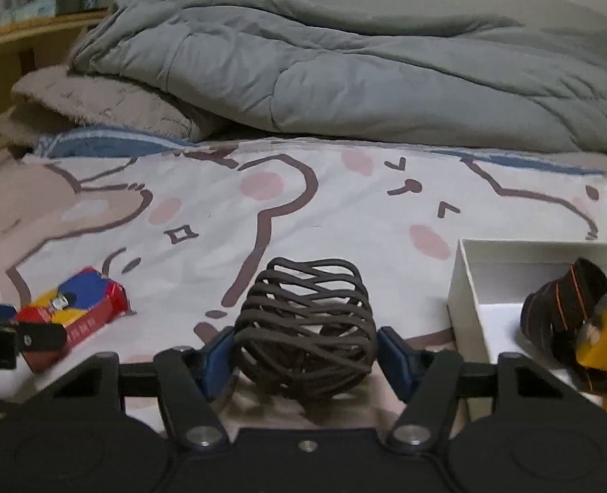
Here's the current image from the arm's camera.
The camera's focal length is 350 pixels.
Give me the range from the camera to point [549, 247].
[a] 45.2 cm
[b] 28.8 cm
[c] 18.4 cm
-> c
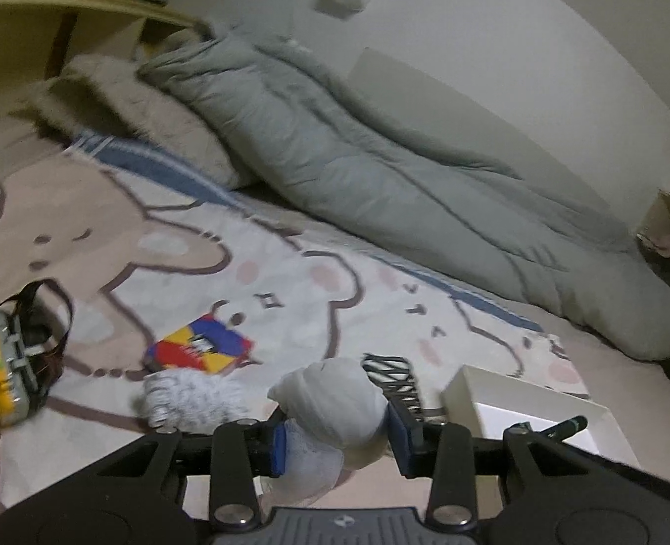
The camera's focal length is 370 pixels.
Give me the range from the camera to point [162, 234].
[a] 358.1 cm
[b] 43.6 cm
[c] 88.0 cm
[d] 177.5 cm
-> b
